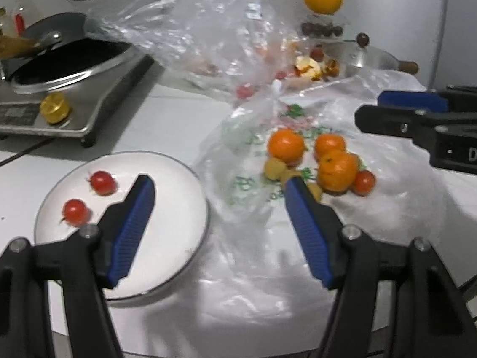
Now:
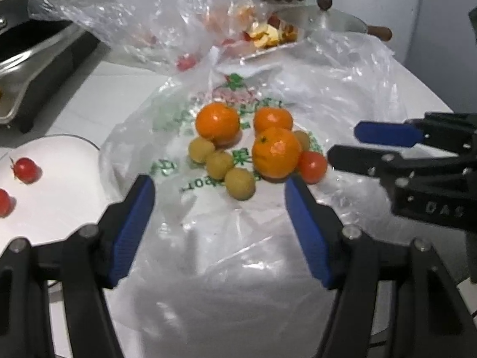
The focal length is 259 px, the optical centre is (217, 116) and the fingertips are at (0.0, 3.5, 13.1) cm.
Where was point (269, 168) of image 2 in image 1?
[333, 183]
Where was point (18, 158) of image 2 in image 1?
[95, 171]
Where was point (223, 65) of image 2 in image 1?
[285, 97]
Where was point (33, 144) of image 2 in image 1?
[109, 158]
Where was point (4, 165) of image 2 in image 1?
[78, 177]
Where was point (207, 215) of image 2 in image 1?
[284, 223]
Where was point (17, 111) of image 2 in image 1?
[92, 126]
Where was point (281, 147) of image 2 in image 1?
[344, 165]
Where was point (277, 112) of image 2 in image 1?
[335, 138]
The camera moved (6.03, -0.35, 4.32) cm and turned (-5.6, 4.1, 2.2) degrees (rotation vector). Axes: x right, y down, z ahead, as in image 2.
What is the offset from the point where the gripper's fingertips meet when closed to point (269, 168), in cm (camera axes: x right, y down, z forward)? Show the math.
Same point in image 1: (333, 183)
Lens distortion: too large to triangulate
Estimated depth ≈ 21.0 cm
Right of the camera = (x - centre x) * depth / focal length = (269 - 217) * 21.0 / 259 = 4.2 cm
Down from the camera = (y - centre y) * depth / focal length = (168 - 116) * 21.0 / 259 = 4.2 cm
Offset = (right, down, depth) - fingertips = (4.2, 4.2, 21.0) - (0.0, 3.5, 13.1) = (4.2, 0.7, 7.9) cm
Between the fingers? no
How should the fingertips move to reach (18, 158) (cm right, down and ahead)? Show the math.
Same point in image 1: (95, 171)
Lens distortion: too large to triangulate
Estimated depth ≈ 22.2 cm
Right of the camera ≈ -22.2 cm
Down from the camera ≈ 4.7 cm
Offset = (right, down, depth) - fingertips = (-22.2, 4.7, 22.2) - (0.0, 3.5, 13.1) = (-22.2, 1.2, 9.1) cm
Between the fingers? no
